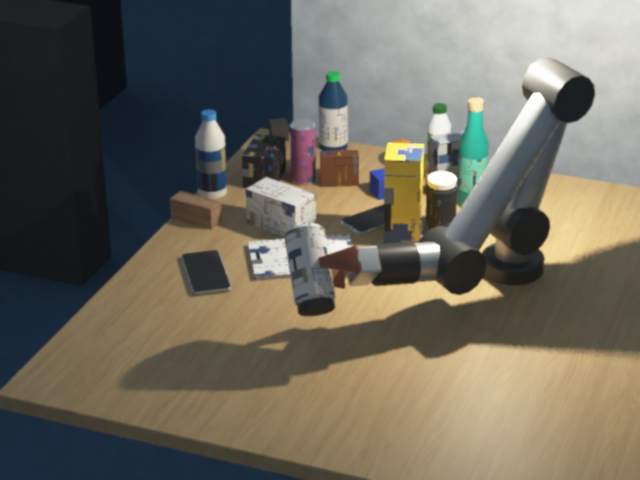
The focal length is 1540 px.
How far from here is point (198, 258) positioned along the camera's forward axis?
298.4 centimetres

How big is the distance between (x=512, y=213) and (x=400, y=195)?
24.2 centimetres

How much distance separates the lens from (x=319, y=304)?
2652 mm

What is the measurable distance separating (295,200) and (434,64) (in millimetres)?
679

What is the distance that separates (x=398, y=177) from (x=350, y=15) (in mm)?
731

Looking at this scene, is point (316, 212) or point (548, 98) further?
point (316, 212)

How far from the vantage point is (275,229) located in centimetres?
308.0

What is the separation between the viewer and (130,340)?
2.744 metres

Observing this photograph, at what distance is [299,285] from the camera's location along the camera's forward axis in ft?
8.754

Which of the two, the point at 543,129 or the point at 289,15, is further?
the point at 289,15

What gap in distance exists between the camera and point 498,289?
2887mm

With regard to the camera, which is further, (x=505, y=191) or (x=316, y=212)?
(x=316, y=212)

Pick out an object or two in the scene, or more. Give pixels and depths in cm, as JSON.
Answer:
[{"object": "jar", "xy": [440, 200], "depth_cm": 302.1}, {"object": "bottle", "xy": [472, 151], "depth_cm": 310.1}]

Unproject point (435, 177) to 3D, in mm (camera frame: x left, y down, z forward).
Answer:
(-227, -123, 3031)

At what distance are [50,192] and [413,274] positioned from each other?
187.2cm

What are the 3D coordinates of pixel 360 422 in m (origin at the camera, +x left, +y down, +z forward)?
(-0.066, 0.298, 2.520)

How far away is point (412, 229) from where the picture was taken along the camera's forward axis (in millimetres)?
3013

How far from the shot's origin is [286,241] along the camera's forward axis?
270.8cm
